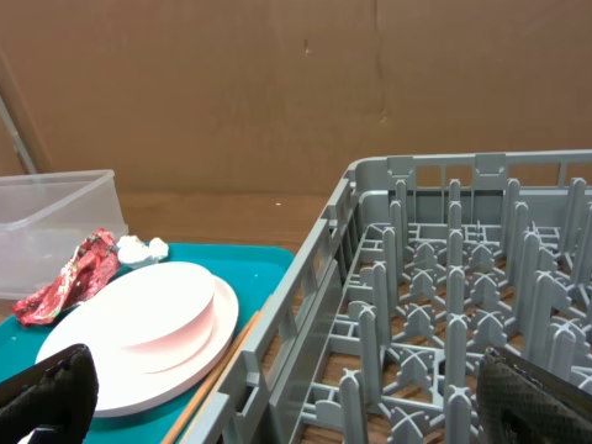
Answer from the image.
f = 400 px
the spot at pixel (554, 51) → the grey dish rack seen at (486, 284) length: 31.1 cm
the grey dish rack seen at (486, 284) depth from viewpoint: 35.0 cm
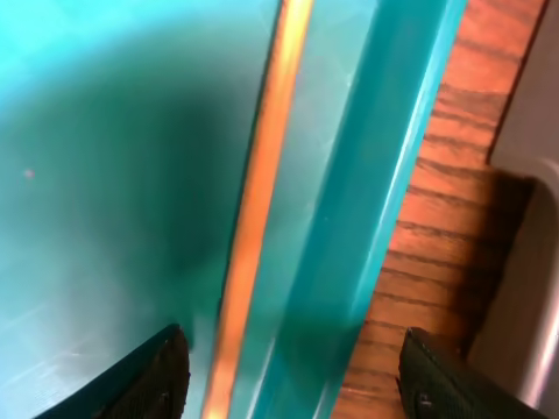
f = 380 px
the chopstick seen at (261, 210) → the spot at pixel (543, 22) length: 9.6 cm
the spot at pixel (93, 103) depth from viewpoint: 8.8 cm
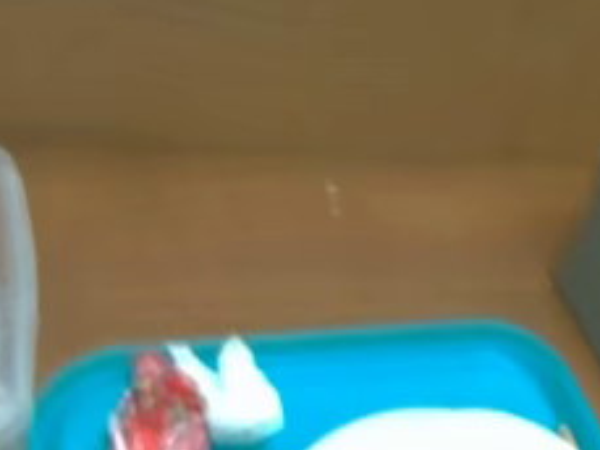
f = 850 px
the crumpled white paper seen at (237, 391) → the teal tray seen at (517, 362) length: 18.7 cm
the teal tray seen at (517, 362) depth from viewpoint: 52.0 cm
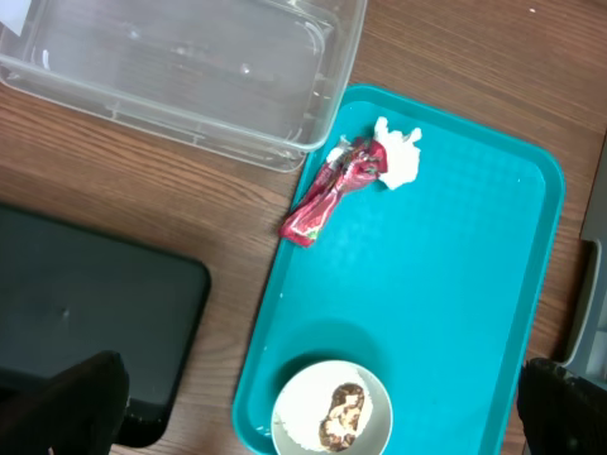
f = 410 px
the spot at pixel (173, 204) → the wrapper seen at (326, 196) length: 16.2 cm
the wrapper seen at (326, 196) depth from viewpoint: 41.8 cm
